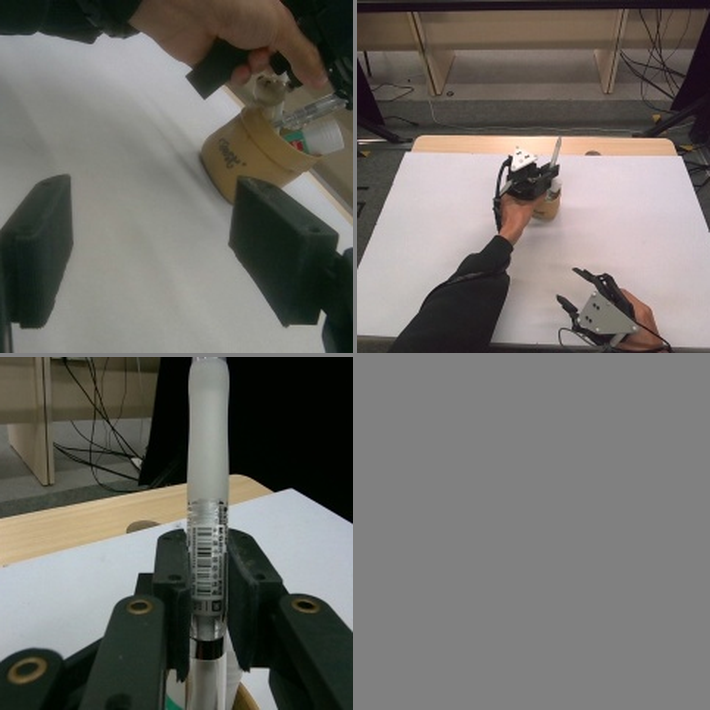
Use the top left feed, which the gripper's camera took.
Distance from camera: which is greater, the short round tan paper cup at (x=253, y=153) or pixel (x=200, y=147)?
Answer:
The more distant is pixel (x=200, y=147).
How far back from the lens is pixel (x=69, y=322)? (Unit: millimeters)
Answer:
Looks like 148 mm.
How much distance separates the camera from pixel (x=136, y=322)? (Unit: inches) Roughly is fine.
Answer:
About 7 in from the camera.
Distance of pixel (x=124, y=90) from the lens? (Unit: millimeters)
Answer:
Estimated at 343 mm.
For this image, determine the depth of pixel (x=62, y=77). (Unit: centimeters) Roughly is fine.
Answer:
Looks like 29 cm.
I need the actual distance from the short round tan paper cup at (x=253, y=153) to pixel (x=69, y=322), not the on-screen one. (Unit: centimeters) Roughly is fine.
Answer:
Straight line: 20 cm.
